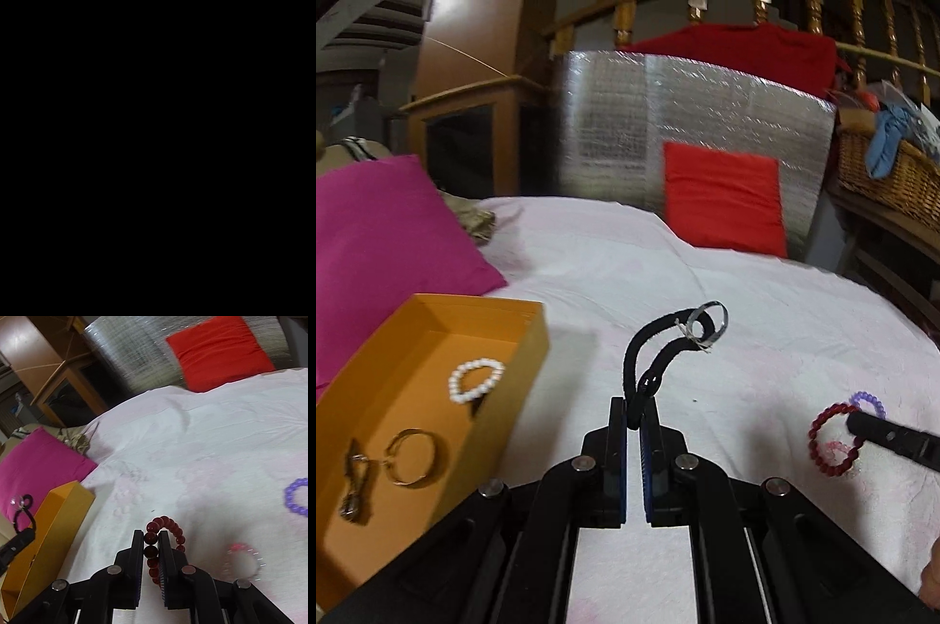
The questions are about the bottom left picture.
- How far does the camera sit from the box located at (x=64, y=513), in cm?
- The camera is 33.3 centimeters from the box located at (x=64, y=513).
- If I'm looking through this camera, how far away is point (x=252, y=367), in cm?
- About 55.3 centimeters.
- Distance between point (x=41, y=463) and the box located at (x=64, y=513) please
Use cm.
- Looks like 31.6 centimeters.
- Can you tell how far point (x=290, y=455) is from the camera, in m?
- I'd estimate 0.196 meters.
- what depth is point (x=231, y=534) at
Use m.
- Roughly 0.177 meters.
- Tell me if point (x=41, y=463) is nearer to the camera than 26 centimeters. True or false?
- False.
